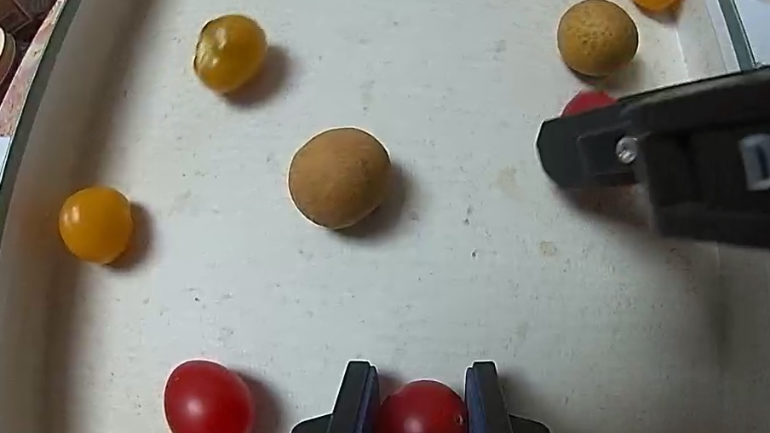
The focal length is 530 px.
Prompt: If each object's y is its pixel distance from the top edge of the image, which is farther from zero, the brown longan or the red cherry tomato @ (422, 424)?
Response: The red cherry tomato

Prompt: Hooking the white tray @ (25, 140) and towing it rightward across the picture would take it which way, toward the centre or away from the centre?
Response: Toward the centre

